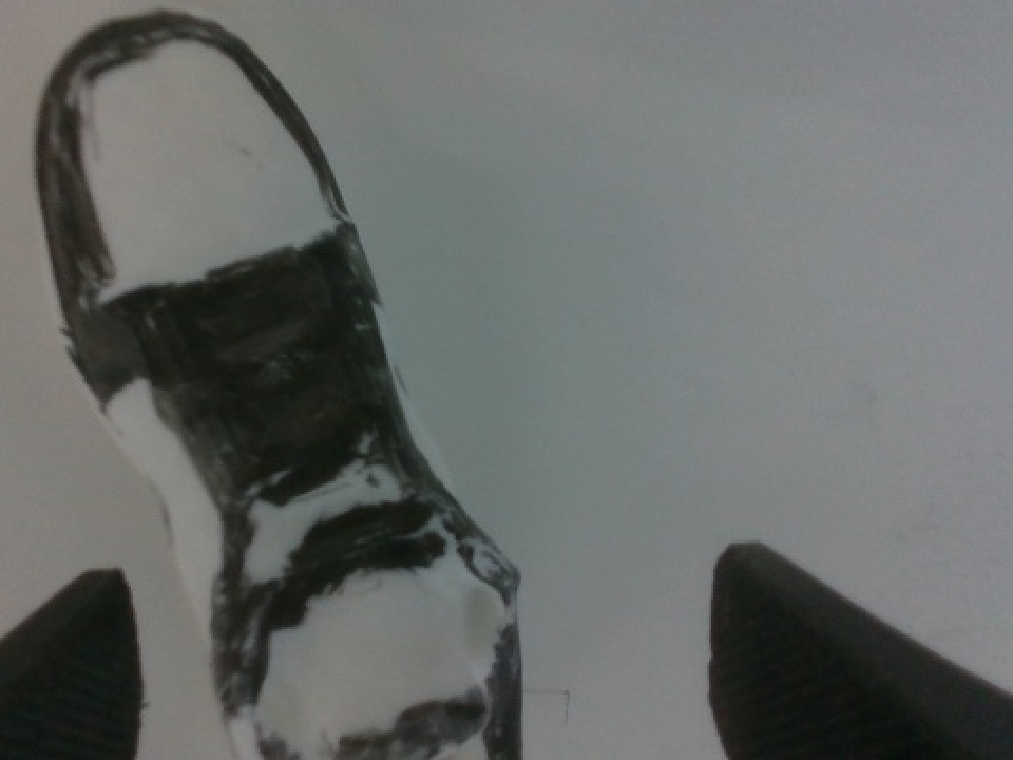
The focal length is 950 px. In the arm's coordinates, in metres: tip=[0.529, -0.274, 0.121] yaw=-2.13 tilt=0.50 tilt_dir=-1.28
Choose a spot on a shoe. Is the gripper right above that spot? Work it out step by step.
Shoe: pixel (260, 423)
Going straight down, the gripper lands at: (412, 594)
Gap right in the image ≈ -0.017 m
Gap up in the image ≈ 0.024 m
Image right, in the arm's axes = (cos(yaw), sin(yaw)) = (cos(-2.13), sin(-2.13)) = (-0.531, -0.848)
Image up, in the arm's axes = (-sin(yaw), cos(yaw)) = (0.848, -0.531)
Move = gap right × image right + gap up × image up = -0.017 × (-0.531, -0.848) + 0.024 × (0.848, -0.531) = (0.029, 0.002) m
New position = tip + move = (0.529, -0.274) + (0.029, 0.002) = (0.558, -0.272) m
Length of the move = √(0.029² + 0.002²) = 0.029 m
Lined up (within 0.02 m)? 0.029 ≥ 0.02, so no
